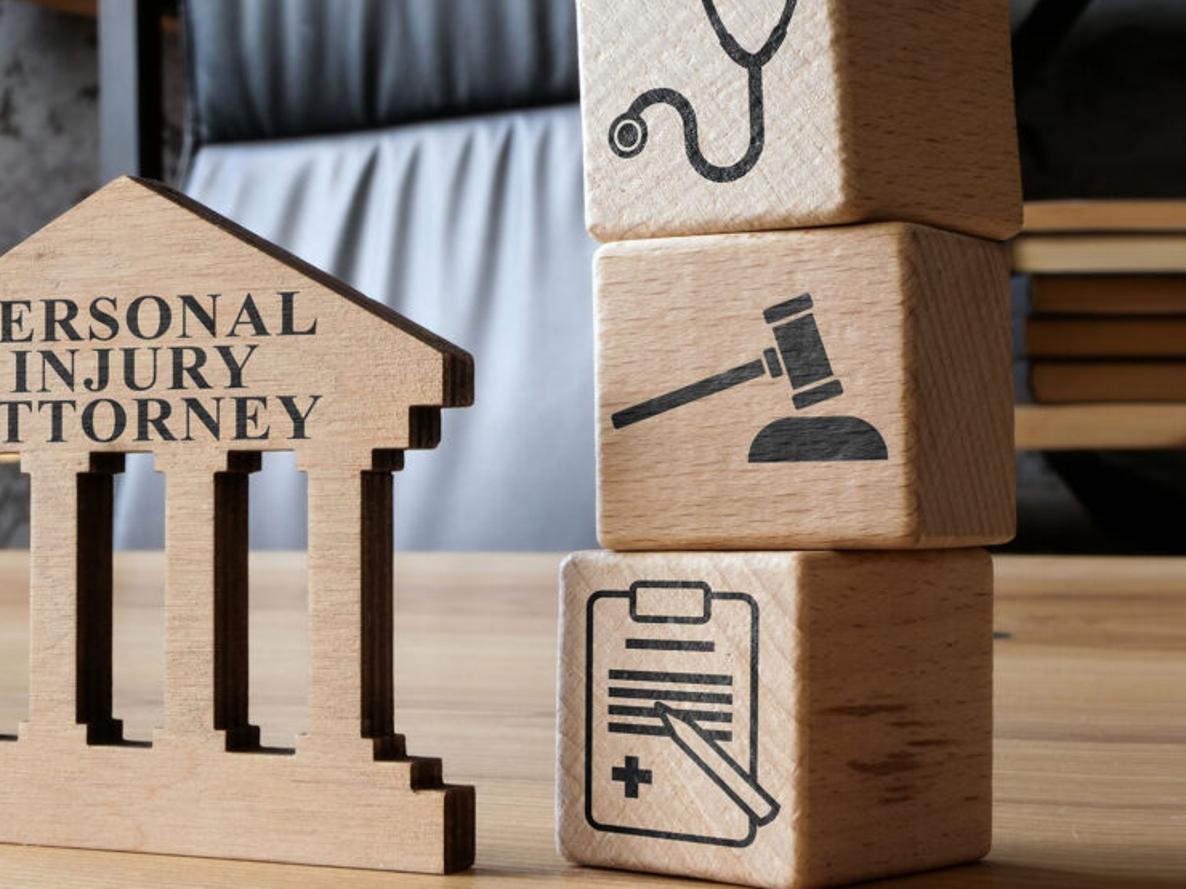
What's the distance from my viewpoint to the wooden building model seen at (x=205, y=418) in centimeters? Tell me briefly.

That's 30.1 cm.

